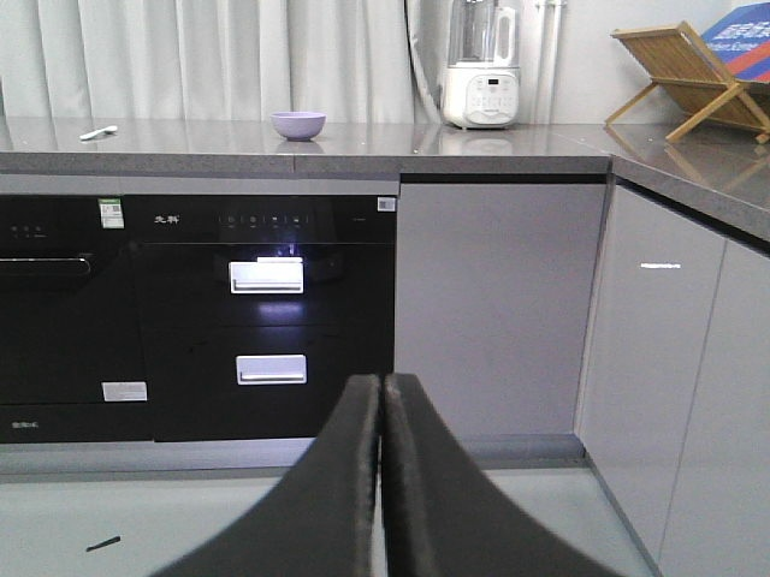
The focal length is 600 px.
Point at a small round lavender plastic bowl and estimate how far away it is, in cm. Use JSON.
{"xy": [292, 125], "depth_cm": 139.0}
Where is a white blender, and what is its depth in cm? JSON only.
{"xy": [479, 99], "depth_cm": 164.1}
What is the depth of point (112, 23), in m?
1.738
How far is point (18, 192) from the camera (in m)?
1.253
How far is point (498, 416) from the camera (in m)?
1.520
